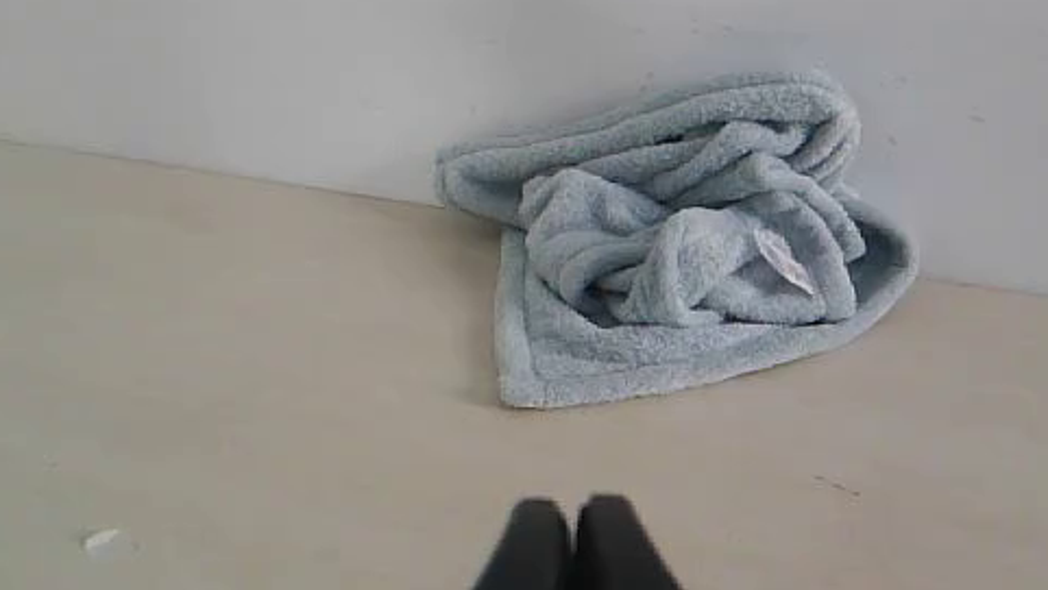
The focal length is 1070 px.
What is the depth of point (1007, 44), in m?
0.598
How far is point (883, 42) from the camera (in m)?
0.628
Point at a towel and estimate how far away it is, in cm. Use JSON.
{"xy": [687, 240], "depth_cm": 58.1}
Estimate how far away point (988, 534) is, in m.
0.446
